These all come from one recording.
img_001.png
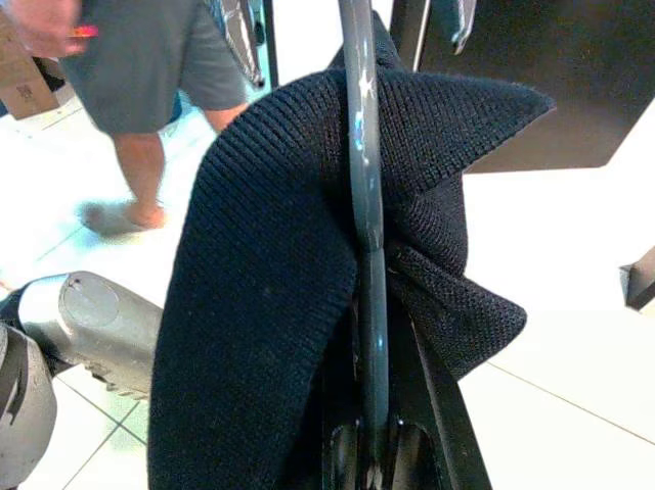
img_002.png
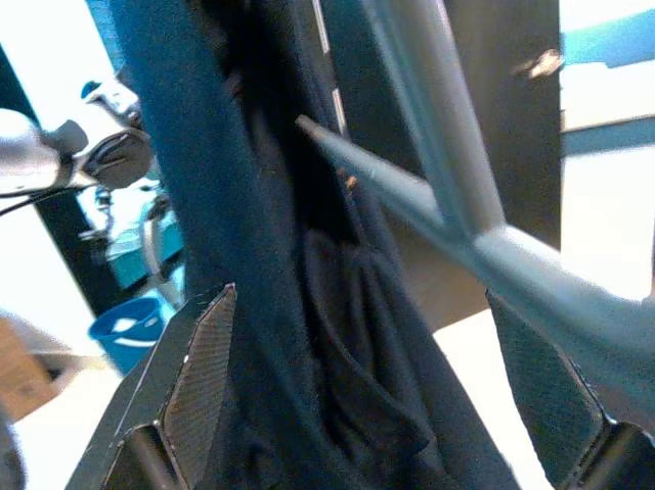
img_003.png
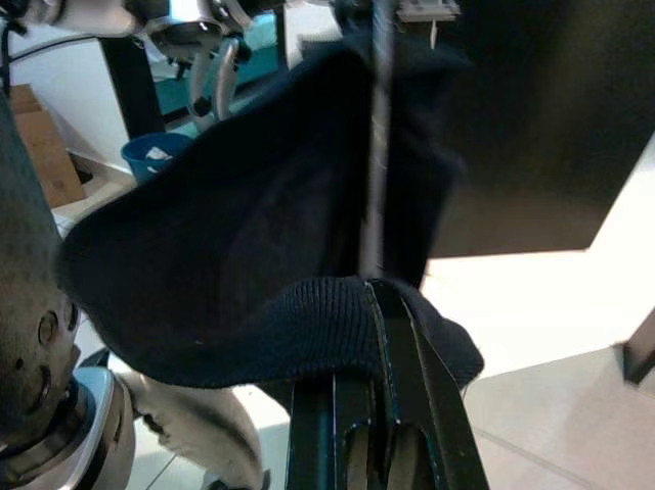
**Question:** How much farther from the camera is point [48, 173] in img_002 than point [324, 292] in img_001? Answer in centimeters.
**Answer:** 26.7 cm.

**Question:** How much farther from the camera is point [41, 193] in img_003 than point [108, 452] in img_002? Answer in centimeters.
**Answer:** 15.0 cm.

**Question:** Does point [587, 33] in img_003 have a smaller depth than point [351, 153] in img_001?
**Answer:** No.

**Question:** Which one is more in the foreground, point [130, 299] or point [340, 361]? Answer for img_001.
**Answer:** Point [340, 361].

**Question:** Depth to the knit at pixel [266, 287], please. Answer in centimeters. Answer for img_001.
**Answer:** ~6.6 cm.

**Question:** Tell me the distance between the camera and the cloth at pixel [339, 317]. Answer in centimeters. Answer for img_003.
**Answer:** ~7.6 cm.

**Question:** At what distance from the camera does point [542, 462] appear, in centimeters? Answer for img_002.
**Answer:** ~7.7 cm.

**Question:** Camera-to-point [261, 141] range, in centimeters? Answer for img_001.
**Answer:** ~6.7 cm.

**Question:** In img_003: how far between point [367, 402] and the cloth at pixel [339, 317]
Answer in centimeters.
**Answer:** ~1.6 cm.

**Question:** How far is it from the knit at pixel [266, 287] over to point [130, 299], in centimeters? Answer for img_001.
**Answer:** ~34.3 cm.

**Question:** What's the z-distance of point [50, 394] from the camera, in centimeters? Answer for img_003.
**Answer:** ~25.5 cm.

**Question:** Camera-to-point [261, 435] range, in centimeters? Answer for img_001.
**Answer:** ~6.5 cm.

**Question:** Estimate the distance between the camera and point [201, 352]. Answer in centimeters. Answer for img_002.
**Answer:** ~8.3 cm.

